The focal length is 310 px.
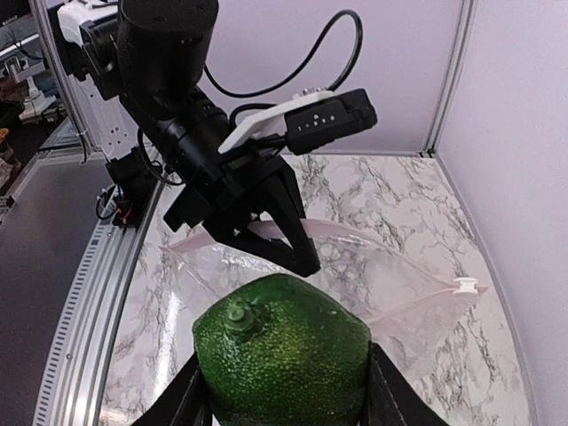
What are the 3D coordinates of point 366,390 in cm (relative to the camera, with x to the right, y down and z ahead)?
(2.3, 4.6, 6.7)

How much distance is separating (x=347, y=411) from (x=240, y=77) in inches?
28.89

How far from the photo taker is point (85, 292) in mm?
499

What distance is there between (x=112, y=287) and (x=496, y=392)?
0.706 metres

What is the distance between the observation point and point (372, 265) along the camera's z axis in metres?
0.536

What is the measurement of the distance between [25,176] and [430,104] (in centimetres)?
126.0

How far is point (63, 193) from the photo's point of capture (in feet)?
2.283

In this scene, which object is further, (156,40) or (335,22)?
(335,22)

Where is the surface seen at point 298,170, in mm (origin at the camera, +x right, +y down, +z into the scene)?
(52, -94, 723)

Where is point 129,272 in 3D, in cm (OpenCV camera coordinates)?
(-28.5, 11.8, 53.6)

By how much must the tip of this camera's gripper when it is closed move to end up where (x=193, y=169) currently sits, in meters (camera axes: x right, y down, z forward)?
(-0.057, -0.079, 0.106)

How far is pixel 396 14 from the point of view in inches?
22.24

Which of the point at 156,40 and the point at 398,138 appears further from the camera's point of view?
the point at 398,138

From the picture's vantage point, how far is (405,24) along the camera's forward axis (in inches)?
22.86

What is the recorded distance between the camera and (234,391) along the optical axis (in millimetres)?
69

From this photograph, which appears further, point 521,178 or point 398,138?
point 398,138

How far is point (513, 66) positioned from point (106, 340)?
91.3 cm

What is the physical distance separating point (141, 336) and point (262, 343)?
0.470m

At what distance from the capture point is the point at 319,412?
0.067 metres

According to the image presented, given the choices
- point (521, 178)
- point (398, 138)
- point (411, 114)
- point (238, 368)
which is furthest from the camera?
point (398, 138)

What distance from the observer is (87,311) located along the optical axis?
47.1 centimetres

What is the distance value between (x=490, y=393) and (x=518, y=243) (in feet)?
0.919

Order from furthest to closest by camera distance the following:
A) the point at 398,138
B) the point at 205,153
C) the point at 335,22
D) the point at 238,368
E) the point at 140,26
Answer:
1. the point at 398,138
2. the point at 335,22
3. the point at 205,153
4. the point at 140,26
5. the point at 238,368

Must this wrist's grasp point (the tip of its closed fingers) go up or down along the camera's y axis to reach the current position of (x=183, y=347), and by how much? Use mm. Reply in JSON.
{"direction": "down", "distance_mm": 166}

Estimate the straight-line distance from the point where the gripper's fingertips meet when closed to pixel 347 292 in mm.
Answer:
435

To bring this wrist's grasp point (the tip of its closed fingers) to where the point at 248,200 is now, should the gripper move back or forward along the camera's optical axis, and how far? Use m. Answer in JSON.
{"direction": "forward", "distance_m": 0.105}

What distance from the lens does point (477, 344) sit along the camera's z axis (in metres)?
0.412
